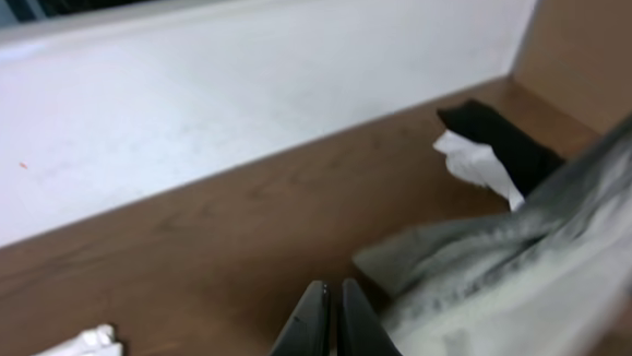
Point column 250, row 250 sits 702 millimeters from the camera.
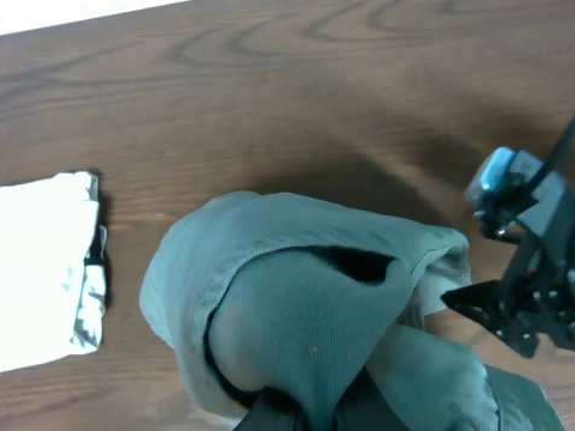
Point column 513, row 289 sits 257 millimeters from the camera.
